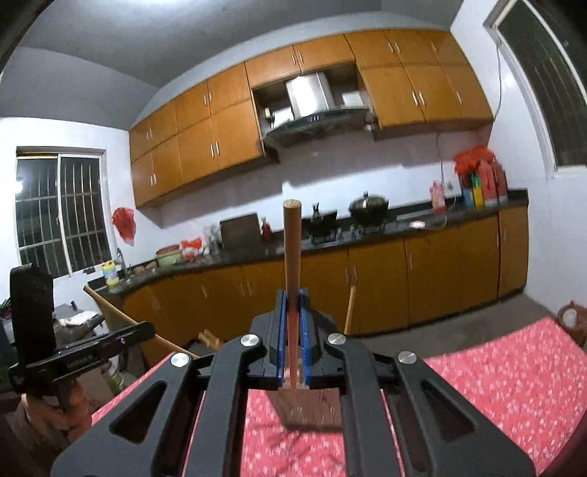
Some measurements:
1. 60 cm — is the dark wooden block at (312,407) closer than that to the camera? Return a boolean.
true
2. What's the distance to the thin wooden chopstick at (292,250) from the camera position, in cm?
9 cm
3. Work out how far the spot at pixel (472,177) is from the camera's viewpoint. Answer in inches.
58 in
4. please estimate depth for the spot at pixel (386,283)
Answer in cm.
139 cm
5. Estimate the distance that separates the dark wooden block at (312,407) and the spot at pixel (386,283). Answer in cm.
124 cm
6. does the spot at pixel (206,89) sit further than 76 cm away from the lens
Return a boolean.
true
